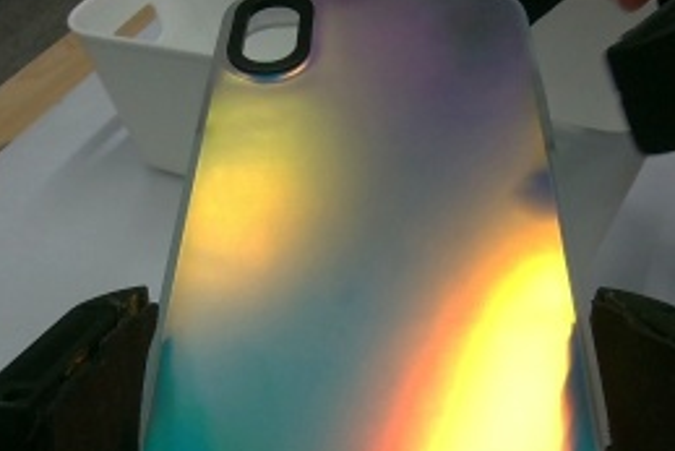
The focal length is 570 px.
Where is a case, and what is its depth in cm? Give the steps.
Position in the image: (376, 329)
Edge pixels: (162, 302), (572, 302)
Apparent size = 572 − 162 = 410 px
Real size ≈ 6.2 cm
Distance = focal length × real size / apparent size = 570 × 6.2 / 410 = 8.6 cm
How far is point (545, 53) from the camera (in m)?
0.272
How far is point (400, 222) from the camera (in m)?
0.090
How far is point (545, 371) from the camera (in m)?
0.080
